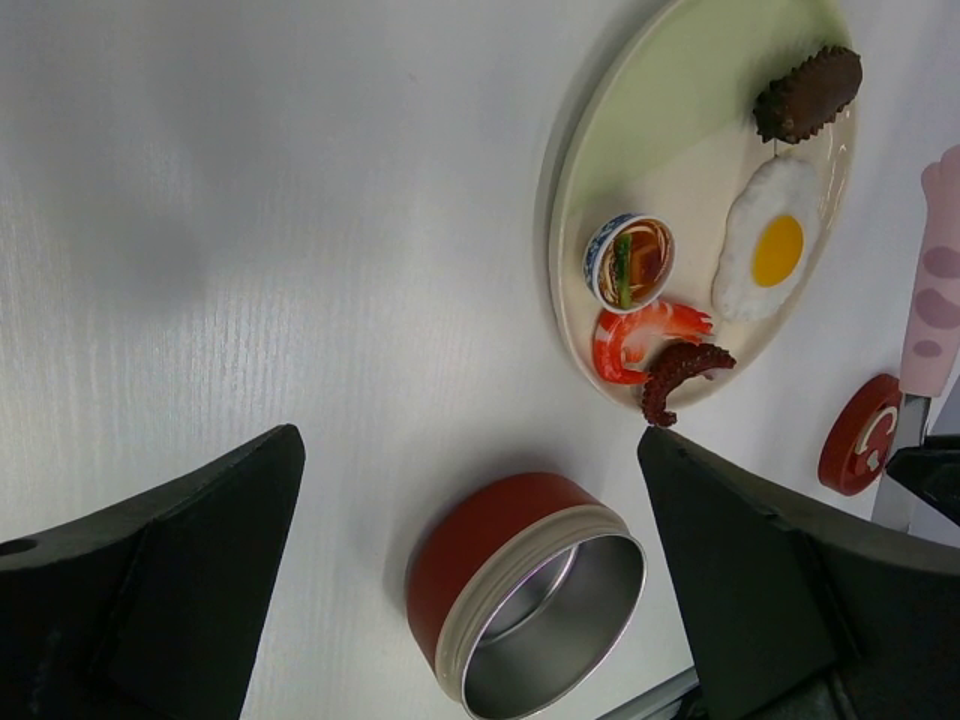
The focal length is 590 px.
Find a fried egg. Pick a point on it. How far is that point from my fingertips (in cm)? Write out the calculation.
Where the fingertips would meet: pixel (474, 441), depth ≈ 14.9 cm
Fried egg: pixel (774, 216), depth ≈ 30.3 cm
Ahead = object depth − fingertip depth = 30.3 − 14.9 = 15.4 cm
Right of the fingertips ≈ 15.5 cm
Down from the fingertips ≈ -9.7 cm
Total distance = √(ahead² + right² + down²) = √(15.4² + 15.5² + (-9.7)²) = 23.9 cm
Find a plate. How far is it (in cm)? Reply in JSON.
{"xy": [665, 146], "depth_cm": 25.2}
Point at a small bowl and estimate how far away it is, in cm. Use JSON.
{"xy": [611, 231], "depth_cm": 22.7}
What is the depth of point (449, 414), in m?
0.25
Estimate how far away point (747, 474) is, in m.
0.11
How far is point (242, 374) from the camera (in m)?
0.20
